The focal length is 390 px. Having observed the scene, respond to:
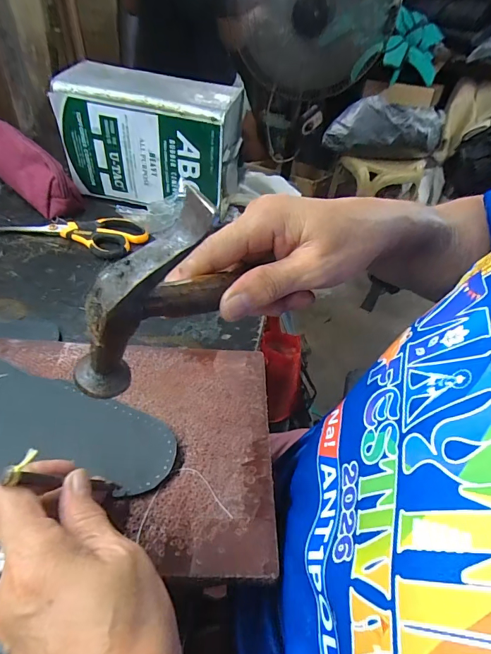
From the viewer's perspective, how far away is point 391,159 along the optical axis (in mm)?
1492

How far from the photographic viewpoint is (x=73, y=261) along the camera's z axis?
49.1 centimetres

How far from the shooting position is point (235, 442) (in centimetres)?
29.6

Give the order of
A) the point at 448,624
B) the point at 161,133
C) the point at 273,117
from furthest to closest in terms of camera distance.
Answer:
the point at 273,117
the point at 161,133
the point at 448,624

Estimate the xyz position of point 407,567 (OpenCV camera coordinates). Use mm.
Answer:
(62, 91, 151)

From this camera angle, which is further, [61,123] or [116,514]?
[61,123]

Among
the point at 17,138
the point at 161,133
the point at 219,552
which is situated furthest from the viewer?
the point at 17,138

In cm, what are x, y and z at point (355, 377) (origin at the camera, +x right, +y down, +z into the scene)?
(19.0, 8.8, 68.4)

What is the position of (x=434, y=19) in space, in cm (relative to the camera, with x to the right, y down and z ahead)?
(69.0, -112.6, 144.2)

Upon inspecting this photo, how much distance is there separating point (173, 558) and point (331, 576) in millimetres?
99

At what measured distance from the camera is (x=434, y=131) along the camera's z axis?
1446 millimetres

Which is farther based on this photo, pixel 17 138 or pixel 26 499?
pixel 17 138

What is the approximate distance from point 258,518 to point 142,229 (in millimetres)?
393

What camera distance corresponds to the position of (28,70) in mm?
2053

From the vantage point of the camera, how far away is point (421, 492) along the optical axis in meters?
0.165

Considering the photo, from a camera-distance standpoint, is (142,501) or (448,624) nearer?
(448,624)

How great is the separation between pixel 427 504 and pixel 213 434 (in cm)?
17.1

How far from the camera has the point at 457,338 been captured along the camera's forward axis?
0.194m

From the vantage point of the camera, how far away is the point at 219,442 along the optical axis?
0.294 metres

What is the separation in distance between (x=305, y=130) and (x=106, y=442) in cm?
142.4

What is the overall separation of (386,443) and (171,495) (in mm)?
149

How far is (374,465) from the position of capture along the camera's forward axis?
0.196 meters

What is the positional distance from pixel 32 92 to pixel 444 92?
212.6 centimetres
